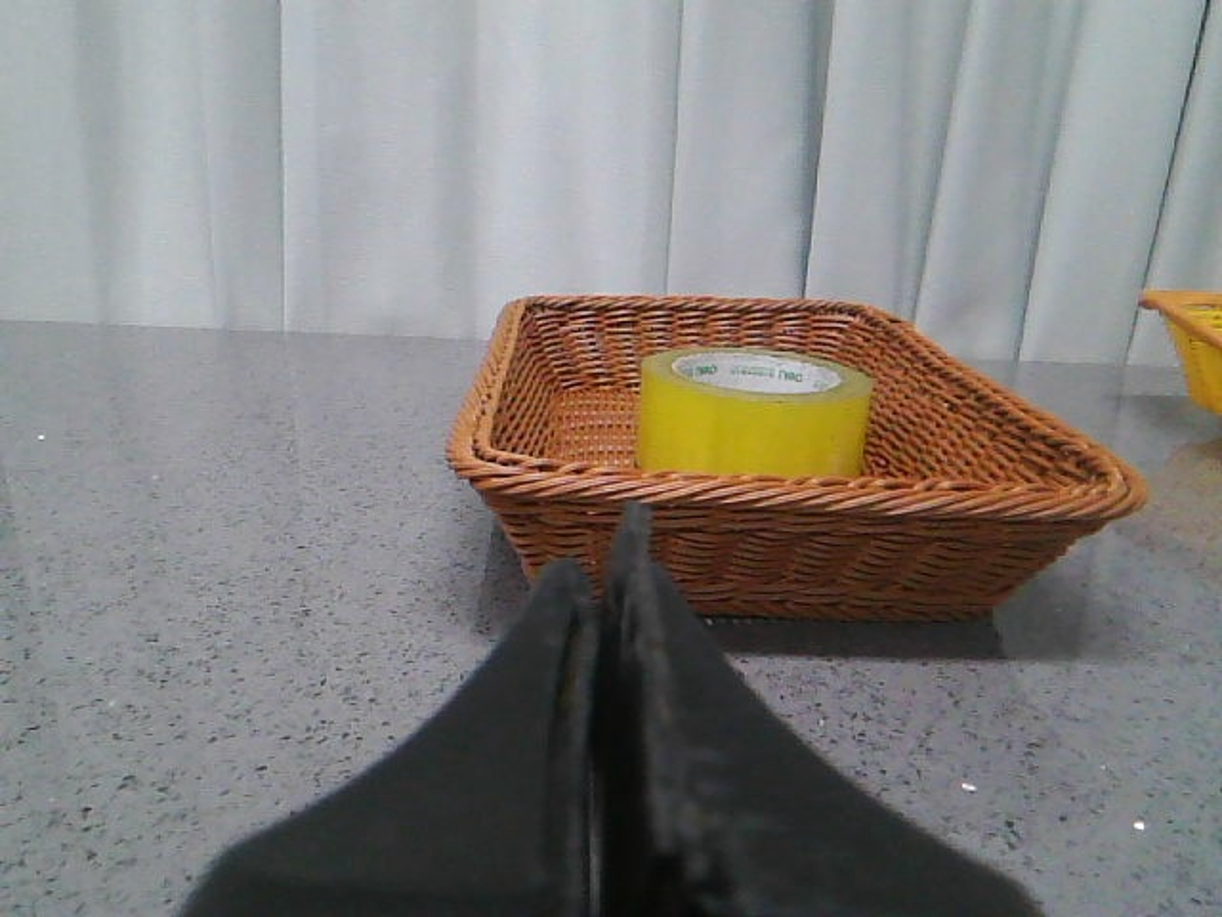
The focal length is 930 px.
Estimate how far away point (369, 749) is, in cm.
27.2
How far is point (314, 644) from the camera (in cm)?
32.5
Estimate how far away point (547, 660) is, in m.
0.088
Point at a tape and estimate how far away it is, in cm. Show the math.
Location: (753, 411)
Endpoints: (637, 407), (870, 417)
Apparent span = √((870 - 637)² + (417 - 407)²) = 233 px
Actual span ≈ 10.8 cm
Distance from the camera = focal length × actual span / apparent span = 930 × 10.8 / 233 = 43.1 cm
